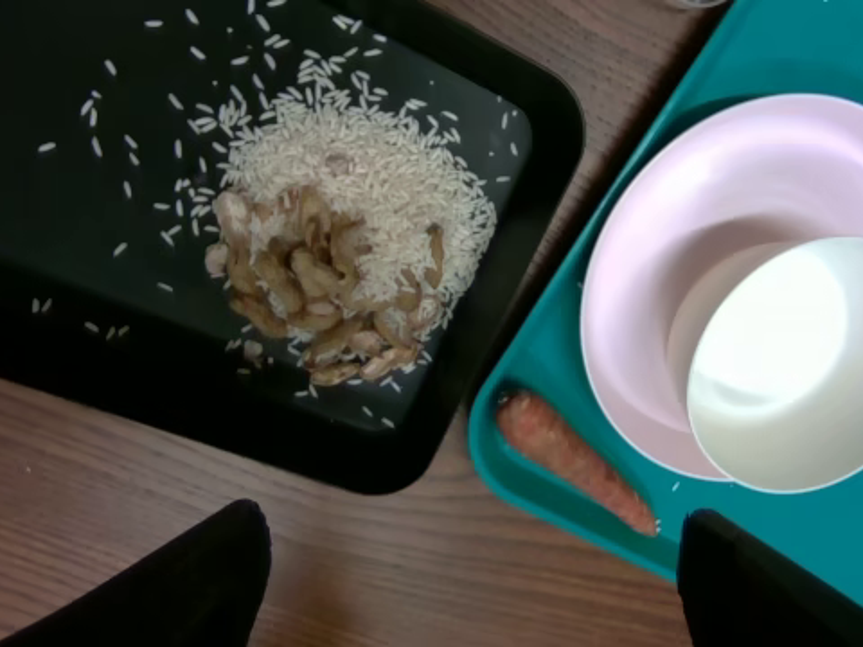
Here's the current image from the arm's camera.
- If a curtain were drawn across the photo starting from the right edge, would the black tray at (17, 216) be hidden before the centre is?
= no
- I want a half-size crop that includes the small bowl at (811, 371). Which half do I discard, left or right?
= left
